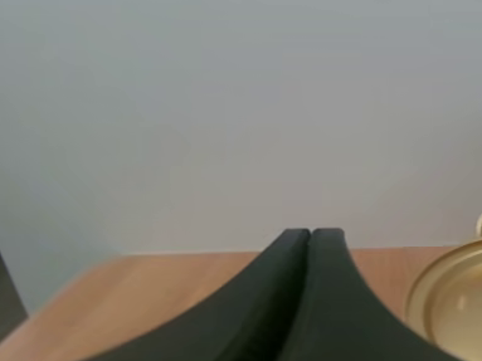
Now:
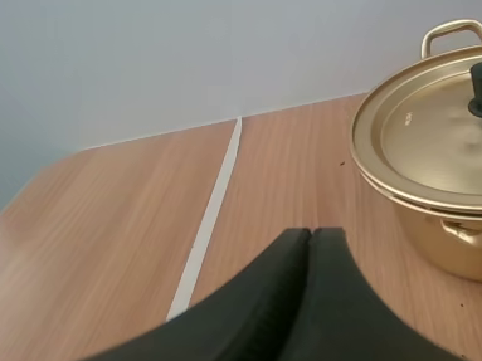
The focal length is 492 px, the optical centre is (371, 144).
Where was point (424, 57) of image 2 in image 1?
[481, 235]
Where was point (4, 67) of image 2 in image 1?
[85, 168]
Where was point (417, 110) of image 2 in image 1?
[470, 294]
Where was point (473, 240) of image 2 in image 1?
out of view
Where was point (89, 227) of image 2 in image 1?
hidden
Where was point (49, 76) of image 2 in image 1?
[122, 182]
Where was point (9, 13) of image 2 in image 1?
[105, 124]
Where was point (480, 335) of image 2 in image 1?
out of view
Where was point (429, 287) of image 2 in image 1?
out of view
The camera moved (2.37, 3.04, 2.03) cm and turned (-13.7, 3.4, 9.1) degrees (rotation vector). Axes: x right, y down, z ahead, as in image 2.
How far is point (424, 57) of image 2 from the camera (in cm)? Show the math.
Match in image 1: (481, 235)
Lens distortion: small
With the camera's turn undone = (481, 235) rotated by (13.7, -3.4, -9.1) degrees = (453, 101)
Parallax in y = 101 - 57 = 44 px
Pixels from centre = 101 - 144 = -43 px
Depth = (focal length · move down - pixels from centre · move ahead) / parallax = (492 · 3.04 - (-43) · 2.03) / 44 = (1495.68 - (-87.29)) / 44 = 1582.97 / 44 = 36.0 cm
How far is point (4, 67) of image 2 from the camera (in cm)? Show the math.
Match in image 1: (85, 168)
Lens distortion: too large to triangulate
Depth ≈ 46.7 cm
